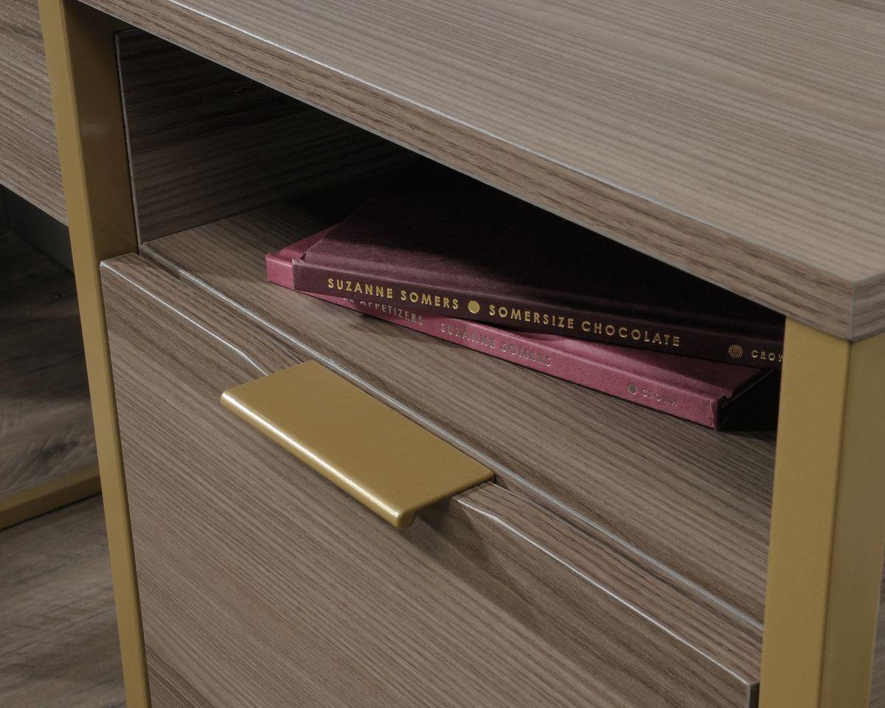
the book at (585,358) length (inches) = 7
